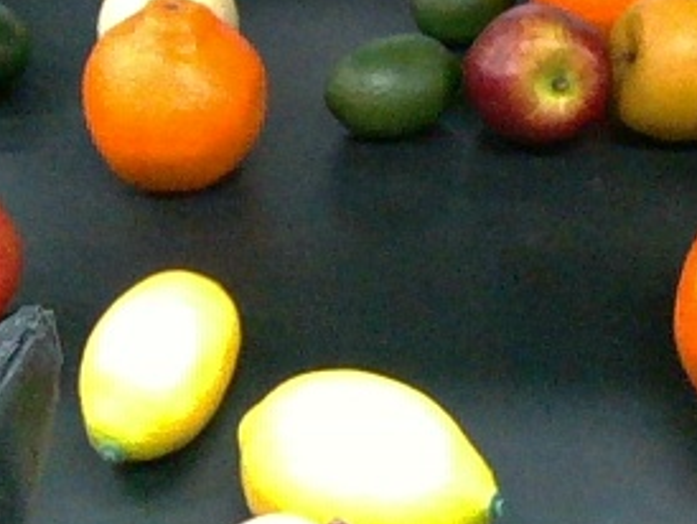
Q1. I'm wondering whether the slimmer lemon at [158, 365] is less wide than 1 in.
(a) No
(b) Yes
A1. (a) No

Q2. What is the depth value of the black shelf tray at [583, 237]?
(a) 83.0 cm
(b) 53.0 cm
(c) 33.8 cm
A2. (b) 53.0 cm

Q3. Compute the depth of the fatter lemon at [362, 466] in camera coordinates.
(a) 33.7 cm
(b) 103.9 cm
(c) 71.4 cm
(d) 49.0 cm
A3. (a) 33.7 cm

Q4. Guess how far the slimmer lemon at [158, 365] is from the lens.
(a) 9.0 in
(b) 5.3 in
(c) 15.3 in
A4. (c) 15.3 in

